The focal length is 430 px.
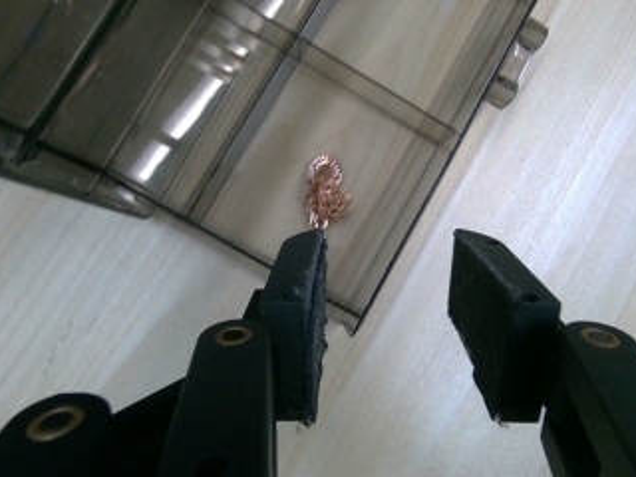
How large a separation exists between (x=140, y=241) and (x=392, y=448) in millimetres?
122

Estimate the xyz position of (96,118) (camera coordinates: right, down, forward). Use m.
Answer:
(-0.056, -0.031, 0.115)

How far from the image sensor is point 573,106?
16.7 cm

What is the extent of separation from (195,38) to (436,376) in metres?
0.159

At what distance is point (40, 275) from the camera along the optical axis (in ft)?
0.543

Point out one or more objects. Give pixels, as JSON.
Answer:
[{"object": "small copper-coloured chain", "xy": [326, 191]}]

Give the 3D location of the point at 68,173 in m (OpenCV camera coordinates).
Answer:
(-0.063, -0.016, 0.115)

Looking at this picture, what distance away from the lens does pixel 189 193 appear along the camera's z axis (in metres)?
0.167

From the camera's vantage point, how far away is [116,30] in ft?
0.341

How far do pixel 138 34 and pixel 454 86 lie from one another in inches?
4.48

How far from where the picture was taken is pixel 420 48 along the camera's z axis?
16.9 centimetres

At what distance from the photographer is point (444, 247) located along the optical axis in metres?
0.164

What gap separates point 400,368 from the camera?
0.161 meters

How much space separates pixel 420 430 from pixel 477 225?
0.081 m

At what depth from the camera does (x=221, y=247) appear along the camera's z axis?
0.165m
